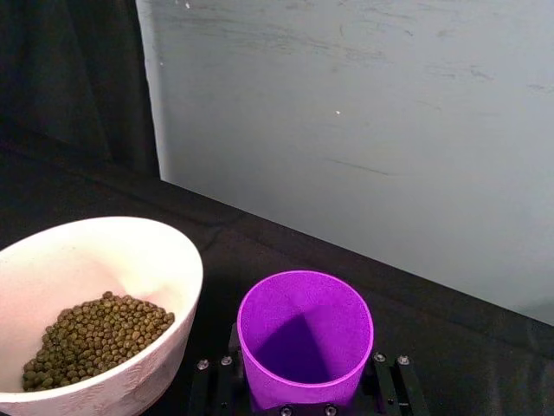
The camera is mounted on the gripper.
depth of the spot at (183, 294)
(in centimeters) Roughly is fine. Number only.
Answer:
23
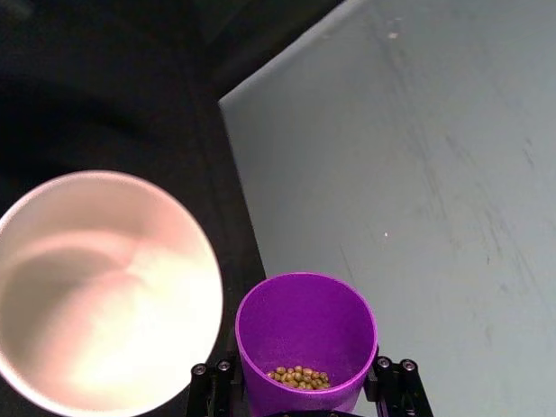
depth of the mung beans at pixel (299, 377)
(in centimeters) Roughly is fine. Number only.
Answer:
16
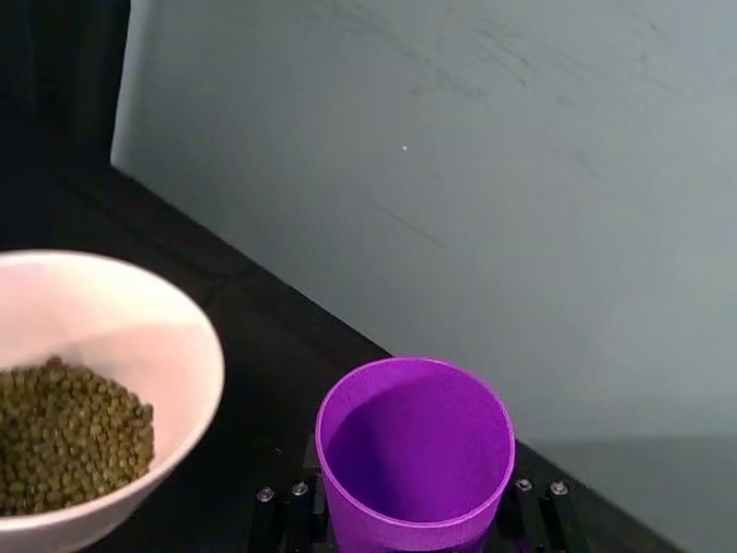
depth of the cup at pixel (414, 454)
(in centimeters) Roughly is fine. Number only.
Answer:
16
